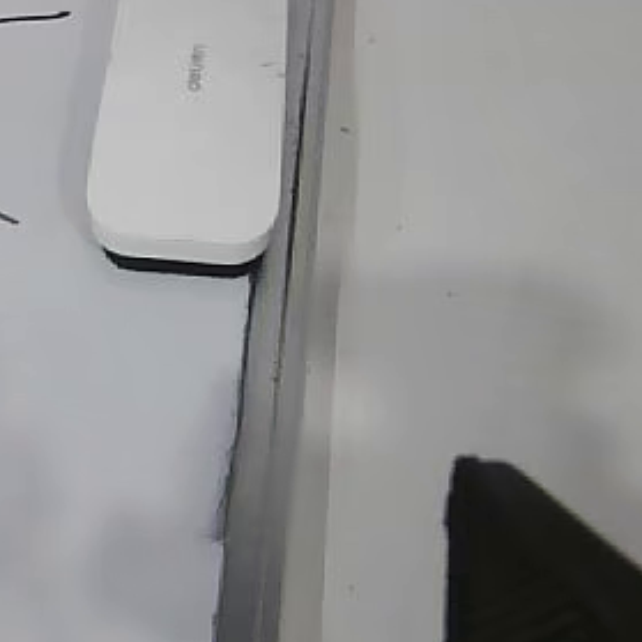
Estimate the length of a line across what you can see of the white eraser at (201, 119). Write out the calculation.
True span ≈ 6.3 cm
Opposite edges: (100, 111), (282, 126)
Span in pixels = √((282 - 100)² + (126 - 111)²) = 183 px
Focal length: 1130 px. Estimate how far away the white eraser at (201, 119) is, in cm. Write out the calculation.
Depth = focal length · true span / span in pixels = 1130 · 6.3 / 183 = 38.9 cm
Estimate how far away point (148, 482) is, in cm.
33.3
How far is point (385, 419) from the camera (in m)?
0.358
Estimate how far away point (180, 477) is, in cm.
33.5
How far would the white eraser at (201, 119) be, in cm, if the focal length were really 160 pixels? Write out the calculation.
Depth = focal length · true span / span in pixels = 160 · 6.3 / 183 = 5.5 cm
